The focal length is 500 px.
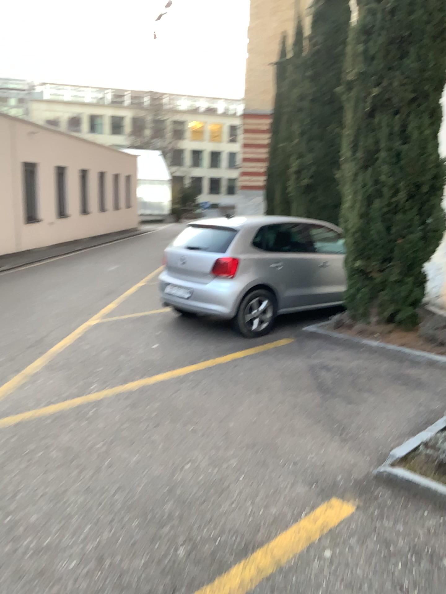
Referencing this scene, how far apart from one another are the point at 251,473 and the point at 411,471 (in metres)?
0.95

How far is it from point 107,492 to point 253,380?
2152 mm

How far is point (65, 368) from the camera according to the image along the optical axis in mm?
4875

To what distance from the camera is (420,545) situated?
239cm

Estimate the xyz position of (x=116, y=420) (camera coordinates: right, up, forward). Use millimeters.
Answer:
(-791, -968, 3711)

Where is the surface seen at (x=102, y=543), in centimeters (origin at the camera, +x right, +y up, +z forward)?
(-57, -120, 235)

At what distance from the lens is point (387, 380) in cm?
475

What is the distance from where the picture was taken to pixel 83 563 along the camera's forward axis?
2215mm

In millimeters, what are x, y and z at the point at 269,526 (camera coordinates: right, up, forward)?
(234, -1171, 2459)

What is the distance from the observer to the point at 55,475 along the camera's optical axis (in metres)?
2.93

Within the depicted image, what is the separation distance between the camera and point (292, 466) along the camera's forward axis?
3080mm

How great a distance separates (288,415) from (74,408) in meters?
1.69

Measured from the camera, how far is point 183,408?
13.0 ft

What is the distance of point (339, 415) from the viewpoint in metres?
3.88

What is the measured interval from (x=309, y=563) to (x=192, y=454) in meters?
1.14

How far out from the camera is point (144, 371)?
16.0ft

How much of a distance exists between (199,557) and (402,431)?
1.93 metres
